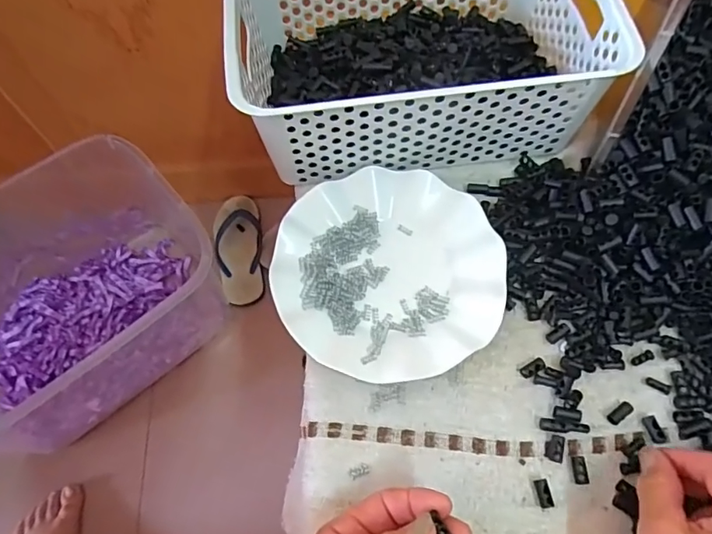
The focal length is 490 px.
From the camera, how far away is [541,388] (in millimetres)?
373

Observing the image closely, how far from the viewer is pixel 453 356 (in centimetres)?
36.7

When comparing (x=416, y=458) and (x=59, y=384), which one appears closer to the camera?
(x=416, y=458)

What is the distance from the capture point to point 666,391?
1.194 ft

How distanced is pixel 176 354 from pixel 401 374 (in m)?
0.611

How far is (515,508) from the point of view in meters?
0.339

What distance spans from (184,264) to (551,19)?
29.03 inches

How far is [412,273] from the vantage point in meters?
0.411

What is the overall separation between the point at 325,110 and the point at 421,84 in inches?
3.60

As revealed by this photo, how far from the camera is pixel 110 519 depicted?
76.9 centimetres

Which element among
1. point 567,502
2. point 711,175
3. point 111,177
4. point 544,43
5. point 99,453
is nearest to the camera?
point 567,502

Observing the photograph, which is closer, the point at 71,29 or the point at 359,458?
the point at 359,458

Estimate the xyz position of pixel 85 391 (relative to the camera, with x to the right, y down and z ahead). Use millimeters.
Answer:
(-443, 203, 801)

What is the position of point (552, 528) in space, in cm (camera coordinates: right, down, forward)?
(13.2, 17.6, 33.3)

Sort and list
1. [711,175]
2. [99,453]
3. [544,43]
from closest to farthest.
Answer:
[711,175] → [544,43] → [99,453]

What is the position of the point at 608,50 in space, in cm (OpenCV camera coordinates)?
(19.9, -17.1, 39.2)

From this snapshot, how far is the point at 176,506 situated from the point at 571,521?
69.0 cm

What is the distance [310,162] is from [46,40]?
19.44 inches

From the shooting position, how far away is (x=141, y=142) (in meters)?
0.856

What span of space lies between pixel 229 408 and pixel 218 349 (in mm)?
106

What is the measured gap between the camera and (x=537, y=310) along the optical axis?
1.289ft

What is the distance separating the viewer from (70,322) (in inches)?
33.12

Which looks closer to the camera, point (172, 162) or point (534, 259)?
point (534, 259)
